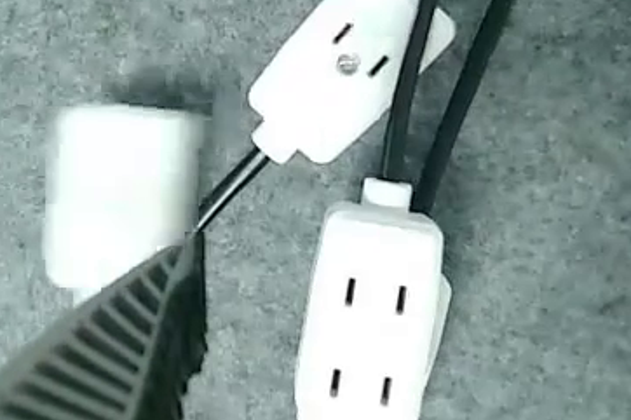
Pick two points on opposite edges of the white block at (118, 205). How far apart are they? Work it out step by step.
Actual span ≈ 3.9 cm
Edge pixels: (45, 197), (192, 213)
Span in pixels = √((192 − 45)² + (213 − 197)²) = 148 px
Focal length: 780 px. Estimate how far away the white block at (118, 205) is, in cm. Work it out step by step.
Depth = focal length × actual span ÷ span in pixels = 780 × 3.9 ÷ 148 = 20.6 cm
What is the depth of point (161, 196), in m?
0.20
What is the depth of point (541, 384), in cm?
22.3
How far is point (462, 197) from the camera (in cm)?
21.7
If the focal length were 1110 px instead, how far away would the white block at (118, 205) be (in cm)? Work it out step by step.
Depth = focal length × actual span ÷ span in pixels = 1110 × 3.9 ÷ 148 = 29.2 cm
